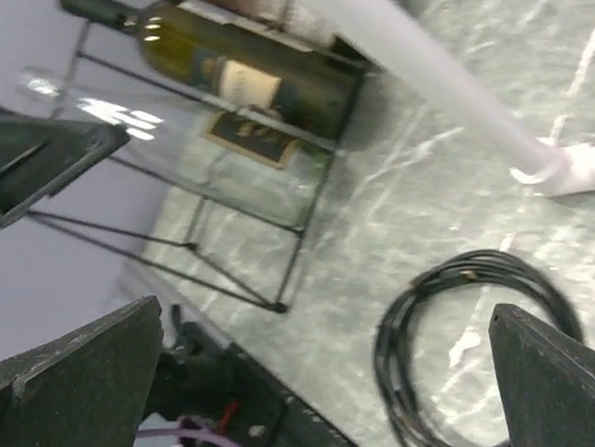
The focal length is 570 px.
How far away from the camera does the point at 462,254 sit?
0.435 meters

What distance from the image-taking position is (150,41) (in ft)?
1.795

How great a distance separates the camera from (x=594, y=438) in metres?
0.082

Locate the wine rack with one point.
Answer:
(293, 245)

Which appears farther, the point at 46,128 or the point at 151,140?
the point at 151,140

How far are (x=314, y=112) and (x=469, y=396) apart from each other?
28.6 cm

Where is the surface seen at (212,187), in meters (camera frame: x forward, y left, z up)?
(0.550, 0.080, 0.034)

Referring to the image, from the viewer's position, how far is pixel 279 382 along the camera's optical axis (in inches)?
22.30

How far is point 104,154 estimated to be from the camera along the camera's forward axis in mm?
357

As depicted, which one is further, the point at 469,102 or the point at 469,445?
the point at 469,445

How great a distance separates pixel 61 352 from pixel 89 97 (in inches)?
19.81

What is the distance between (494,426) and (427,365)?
0.073 meters

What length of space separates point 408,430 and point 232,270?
30.0cm

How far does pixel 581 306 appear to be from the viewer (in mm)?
375

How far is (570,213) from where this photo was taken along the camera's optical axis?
1.303ft

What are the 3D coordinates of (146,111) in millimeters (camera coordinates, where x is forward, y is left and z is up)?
(554, 142, 106)

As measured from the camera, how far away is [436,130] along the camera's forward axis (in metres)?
0.501

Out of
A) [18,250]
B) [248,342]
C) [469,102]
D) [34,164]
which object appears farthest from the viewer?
[18,250]
